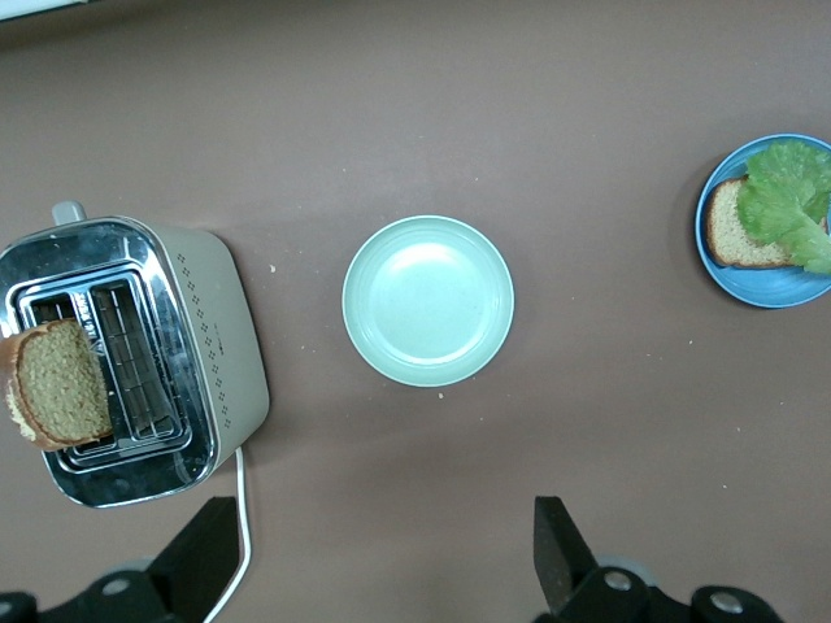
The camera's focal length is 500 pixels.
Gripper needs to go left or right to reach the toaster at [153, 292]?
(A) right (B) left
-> (B) left
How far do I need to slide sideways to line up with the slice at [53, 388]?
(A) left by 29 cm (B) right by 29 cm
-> (A) left by 29 cm
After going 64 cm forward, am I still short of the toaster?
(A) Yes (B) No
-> (B) No
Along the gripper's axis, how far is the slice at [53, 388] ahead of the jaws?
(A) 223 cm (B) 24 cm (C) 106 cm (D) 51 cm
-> (B) 24 cm
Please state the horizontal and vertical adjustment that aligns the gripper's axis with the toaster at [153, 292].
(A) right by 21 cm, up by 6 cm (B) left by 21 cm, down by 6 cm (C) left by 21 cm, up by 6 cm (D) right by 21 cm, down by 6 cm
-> (C) left by 21 cm, up by 6 cm
